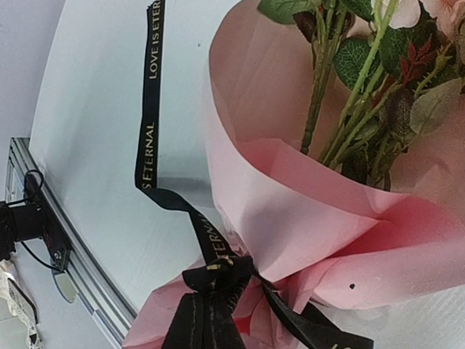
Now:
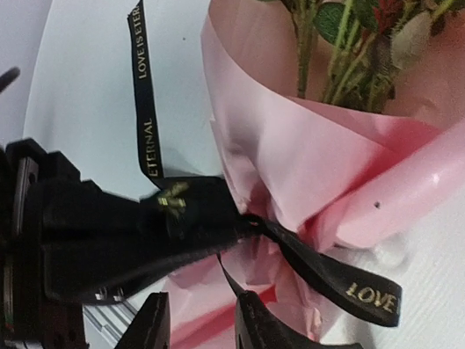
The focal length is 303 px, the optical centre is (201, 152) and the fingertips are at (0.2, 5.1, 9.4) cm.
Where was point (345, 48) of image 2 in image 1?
[362, 95]
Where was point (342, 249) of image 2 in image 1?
[320, 304]
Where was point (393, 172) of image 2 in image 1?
[373, 261]
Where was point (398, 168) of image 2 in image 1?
[379, 258]
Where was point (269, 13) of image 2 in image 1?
[288, 36]
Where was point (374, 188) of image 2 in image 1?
[353, 270]
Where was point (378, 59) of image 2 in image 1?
[396, 116]
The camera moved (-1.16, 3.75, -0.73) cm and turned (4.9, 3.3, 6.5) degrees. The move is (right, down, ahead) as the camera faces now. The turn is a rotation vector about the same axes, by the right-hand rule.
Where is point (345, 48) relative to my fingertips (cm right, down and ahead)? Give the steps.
Same point in image 1: (362, 95)
Lens distortion: too large to triangulate
Estimated depth: about 17.1 cm
Right of the camera: about 9.2 cm
Down from the camera: about -6.6 cm
From the fingertips = (right, down, depth) - fingertips = (9.2, -6.6, 17.1) - (0.2, 5.1, 9.4) = (9.0, -11.7, 7.7) cm
Between the fingers? no
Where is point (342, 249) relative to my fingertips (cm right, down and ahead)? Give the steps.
Same point in image 1: (320, 304)
Lens distortion: too large to triangulate
Estimated depth: about 14.9 cm
Right of the camera: about 7.8 cm
Down from the camera: about 5.3 cm
From the fingertips = (right, down, depth) - fingertips = (7.8, 5.3, 14.9) - (0.2, 5.1, 9.4) = (7.6, 0.2, 5.5) cm
Between the fingers? no
